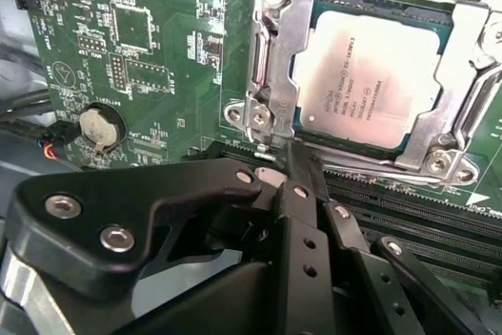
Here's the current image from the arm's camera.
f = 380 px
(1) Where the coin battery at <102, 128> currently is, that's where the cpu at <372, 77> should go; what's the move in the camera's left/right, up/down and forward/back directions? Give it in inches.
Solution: 4.5 to the left, 0.4 down, 2.1 forward
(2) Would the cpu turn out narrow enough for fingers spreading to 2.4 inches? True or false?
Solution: true
